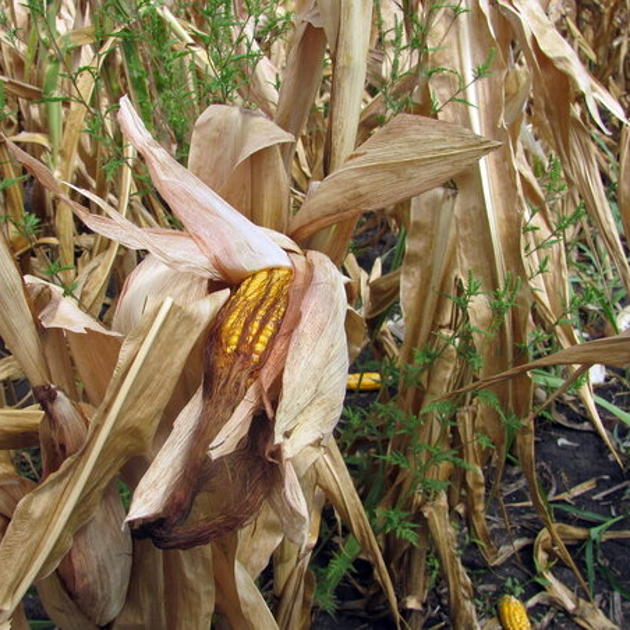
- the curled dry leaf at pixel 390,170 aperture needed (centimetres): 4.3
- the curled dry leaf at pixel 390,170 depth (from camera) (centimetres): 64.1
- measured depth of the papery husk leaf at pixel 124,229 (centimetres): 63.1
